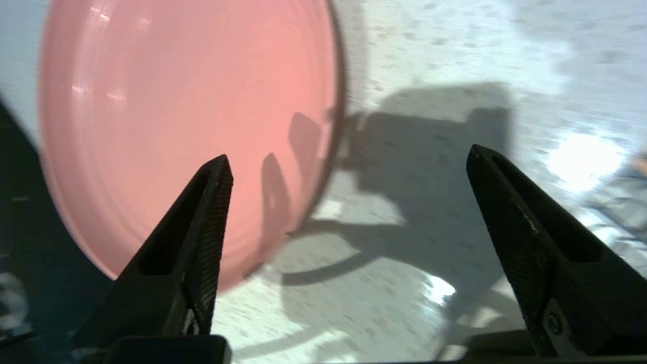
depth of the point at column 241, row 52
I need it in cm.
Approximately 18.5cm.
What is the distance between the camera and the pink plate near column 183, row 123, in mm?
The pink plate near column 183, row 123 sits about 207mm away.
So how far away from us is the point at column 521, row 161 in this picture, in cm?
Its depth is about 13.8cm.
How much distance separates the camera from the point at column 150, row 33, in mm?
Roughly 212mm.
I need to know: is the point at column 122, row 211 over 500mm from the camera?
nope
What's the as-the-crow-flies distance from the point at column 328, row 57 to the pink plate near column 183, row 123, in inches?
3.8in or so.
